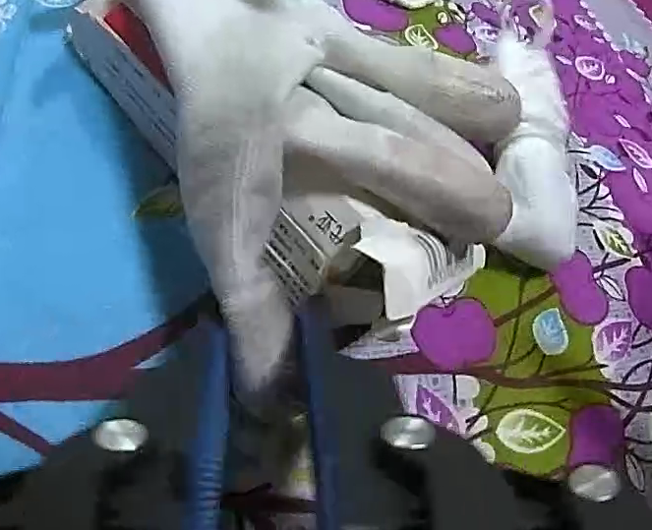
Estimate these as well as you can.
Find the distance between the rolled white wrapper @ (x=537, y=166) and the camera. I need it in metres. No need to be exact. 0.16 metres
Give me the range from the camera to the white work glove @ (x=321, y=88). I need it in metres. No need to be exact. 0.13 metres
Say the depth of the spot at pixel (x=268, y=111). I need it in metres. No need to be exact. 0.12 metres
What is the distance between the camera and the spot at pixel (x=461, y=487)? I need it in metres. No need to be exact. 0.07 metres
